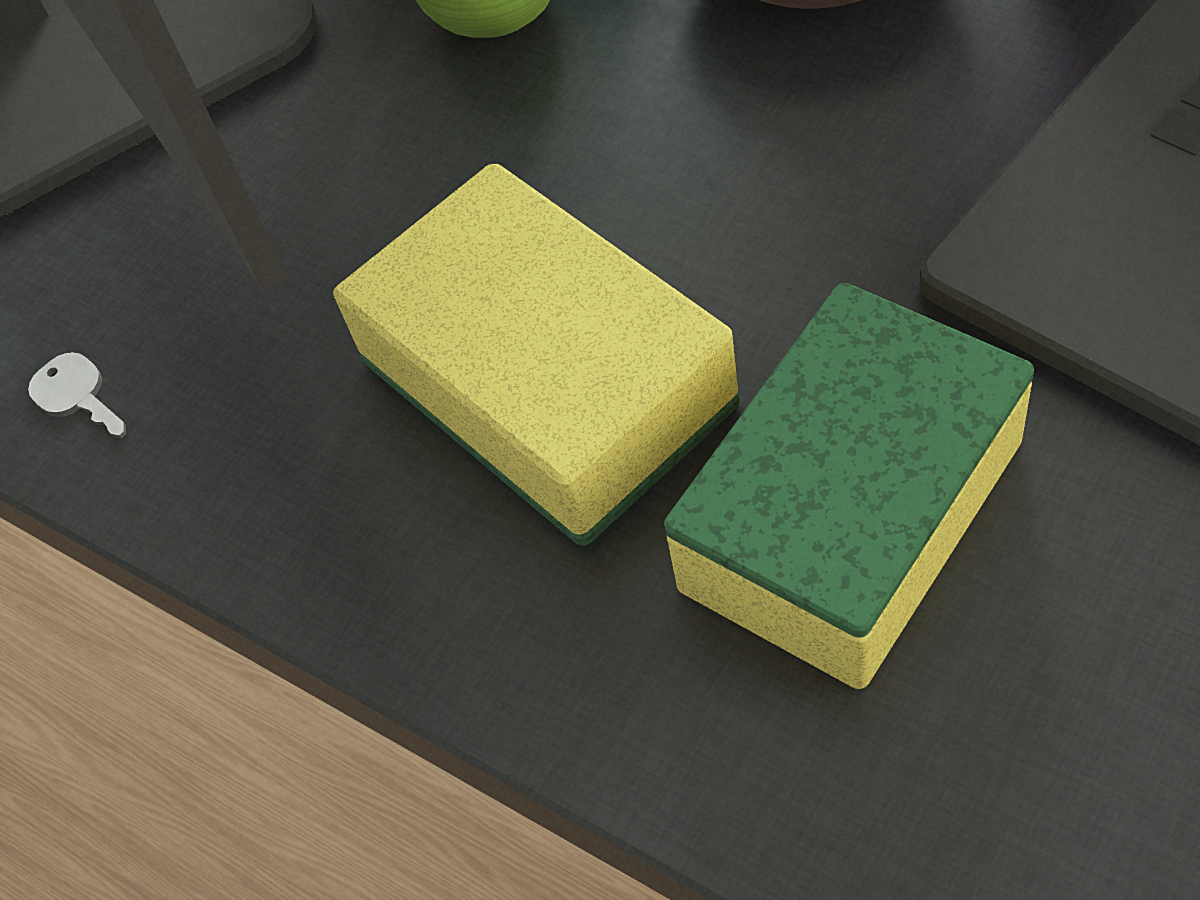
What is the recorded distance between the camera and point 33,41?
62.2 cm

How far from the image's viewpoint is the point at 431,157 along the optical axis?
572 millimetres

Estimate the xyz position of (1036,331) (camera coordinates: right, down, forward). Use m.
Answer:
(0.135, -0.037, 0.480)

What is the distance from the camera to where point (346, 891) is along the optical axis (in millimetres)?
1188

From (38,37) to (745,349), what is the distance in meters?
0.326

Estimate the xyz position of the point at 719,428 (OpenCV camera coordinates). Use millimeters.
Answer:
(38, -7, 491)

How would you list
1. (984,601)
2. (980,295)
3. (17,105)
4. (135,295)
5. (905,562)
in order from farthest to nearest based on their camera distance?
(17,105) → (135,295) → (980,295) → (984,601) → (905,562)

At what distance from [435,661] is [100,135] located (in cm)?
26.3

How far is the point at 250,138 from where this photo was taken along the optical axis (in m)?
0.590

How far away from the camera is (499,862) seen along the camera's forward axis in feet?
3.885

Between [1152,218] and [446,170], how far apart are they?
24.6 centimetres

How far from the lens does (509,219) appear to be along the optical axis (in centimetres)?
49.8

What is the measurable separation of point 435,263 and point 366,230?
7.5cm

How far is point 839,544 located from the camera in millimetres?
418

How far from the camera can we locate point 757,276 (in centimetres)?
52.2

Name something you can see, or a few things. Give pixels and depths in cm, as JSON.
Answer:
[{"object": "sponge", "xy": [542, 350], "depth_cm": 46.8}]

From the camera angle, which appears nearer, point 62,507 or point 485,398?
point 485,398

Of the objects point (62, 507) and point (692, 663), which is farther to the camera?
point (62, 507)
